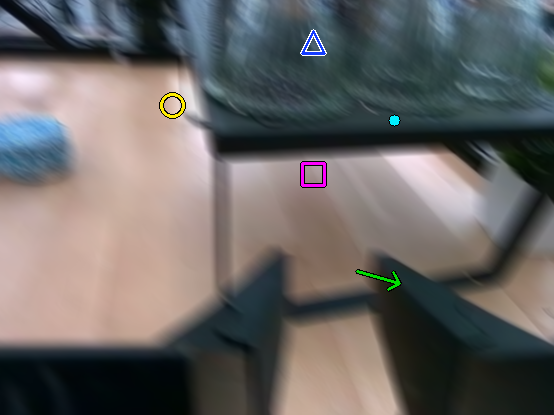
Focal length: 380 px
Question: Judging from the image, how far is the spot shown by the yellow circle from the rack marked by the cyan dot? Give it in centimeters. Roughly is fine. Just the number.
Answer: 40

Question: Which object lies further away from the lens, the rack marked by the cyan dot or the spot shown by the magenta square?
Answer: spot shown by the magenta square

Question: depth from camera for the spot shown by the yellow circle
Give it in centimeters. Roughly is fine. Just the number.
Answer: 50

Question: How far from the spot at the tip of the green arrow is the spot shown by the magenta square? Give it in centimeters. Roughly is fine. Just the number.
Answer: 31

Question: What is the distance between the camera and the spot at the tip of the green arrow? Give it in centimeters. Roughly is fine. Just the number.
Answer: 8

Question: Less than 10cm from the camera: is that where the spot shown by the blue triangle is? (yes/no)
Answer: No

